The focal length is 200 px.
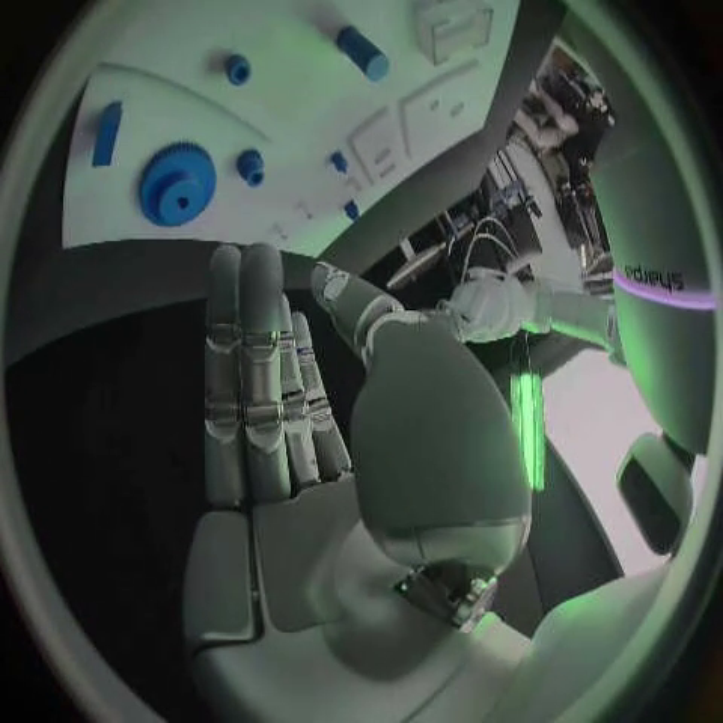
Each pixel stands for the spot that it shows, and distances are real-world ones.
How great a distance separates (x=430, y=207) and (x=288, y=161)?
1.583ft

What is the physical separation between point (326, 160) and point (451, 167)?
0.319 m

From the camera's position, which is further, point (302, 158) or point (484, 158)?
point (484, 158)

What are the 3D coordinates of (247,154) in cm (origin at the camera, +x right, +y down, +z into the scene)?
(-9.1, -14.1, 12.5)

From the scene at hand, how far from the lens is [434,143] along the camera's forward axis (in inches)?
9.32

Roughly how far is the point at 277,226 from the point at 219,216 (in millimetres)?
91

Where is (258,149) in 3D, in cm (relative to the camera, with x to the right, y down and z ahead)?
(-8.5, -14.8, 13.0)

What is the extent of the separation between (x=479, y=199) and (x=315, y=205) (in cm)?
68.2

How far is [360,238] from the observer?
46.4 centimetres

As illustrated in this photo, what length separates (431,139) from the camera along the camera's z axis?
22.4 cm

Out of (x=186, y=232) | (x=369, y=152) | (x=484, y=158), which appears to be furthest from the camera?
(x=484, y=158)

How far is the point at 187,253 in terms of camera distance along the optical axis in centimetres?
17.7

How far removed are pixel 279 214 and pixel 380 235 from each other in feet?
1.168

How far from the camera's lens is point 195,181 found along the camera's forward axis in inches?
3.86

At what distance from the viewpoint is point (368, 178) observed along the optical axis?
0.844ft

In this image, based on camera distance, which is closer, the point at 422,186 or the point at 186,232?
the point at 186,232

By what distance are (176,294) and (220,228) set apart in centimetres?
11.0

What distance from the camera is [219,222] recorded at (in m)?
0.170

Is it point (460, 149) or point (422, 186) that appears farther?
point (422, 186)

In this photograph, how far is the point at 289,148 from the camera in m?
0.147

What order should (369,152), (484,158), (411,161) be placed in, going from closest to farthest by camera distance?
(369,152)
(411,161)
(484,158)

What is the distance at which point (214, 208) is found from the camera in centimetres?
15.2

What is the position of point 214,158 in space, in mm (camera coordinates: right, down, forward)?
(-113, -131, 110)
